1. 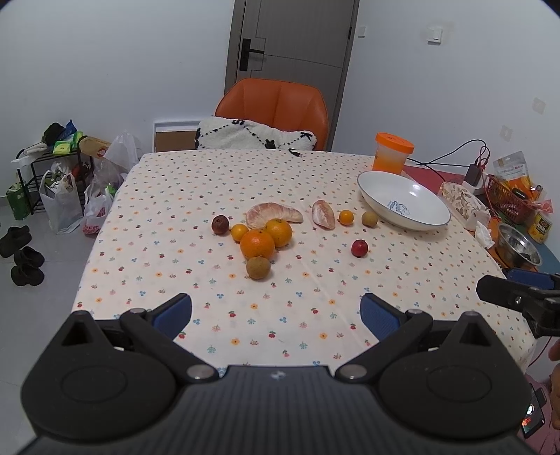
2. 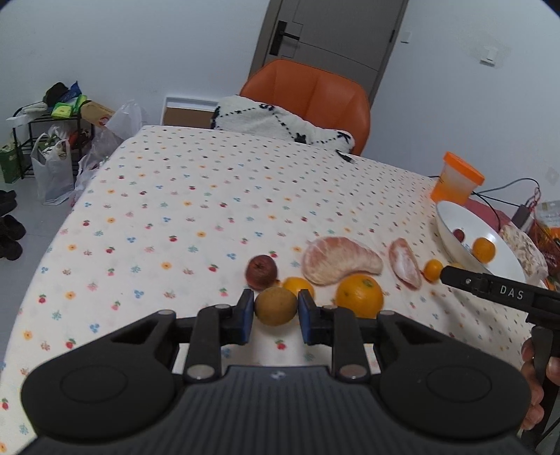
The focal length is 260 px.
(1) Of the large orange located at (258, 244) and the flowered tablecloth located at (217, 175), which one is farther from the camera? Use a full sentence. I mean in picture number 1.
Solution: Given the flowered tablecloth located at (217, 175) and the large orange located at (258, 244), the farther one from the lens is the flowered tablecloth.
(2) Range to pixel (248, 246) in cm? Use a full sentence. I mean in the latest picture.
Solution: The range from the camera to pixel (248, 246) is 22.6 centimetres.
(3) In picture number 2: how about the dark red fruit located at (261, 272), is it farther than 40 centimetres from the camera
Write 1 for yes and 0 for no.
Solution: 0
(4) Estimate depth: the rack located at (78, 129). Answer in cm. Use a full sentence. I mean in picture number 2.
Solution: Seen from the camera, the rack located at (78, 129) lies at a depth of 111.5 centimetres.
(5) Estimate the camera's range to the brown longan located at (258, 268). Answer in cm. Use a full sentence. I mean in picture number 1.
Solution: The depth at the brown longan located at (258, 268) is 28.7 centimetres.
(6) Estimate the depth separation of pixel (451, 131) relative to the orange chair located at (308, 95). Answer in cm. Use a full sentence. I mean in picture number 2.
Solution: Relative to the camera, pixel (451, 131) is deeper than the orange chair located at (308, 95) by 13.7 centimetres.
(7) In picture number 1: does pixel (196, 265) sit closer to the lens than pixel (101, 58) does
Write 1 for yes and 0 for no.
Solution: 1
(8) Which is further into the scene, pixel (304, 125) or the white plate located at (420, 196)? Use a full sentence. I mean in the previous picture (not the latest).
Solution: In terms of distance to the camera, between pixel (304, 125) and the white plate located at (420, 196) the larger belongs to pixel (304, 125).
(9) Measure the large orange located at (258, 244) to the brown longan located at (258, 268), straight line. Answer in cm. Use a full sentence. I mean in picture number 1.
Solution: The vector from the large orange located at (258, 244) to the brown longan located at (258, 268) has a length of 3.0 centimetres.
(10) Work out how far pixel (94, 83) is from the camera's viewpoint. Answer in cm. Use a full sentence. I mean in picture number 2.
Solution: Pixel (94, 83) has a depth from the camera of 111.0 centimetres.
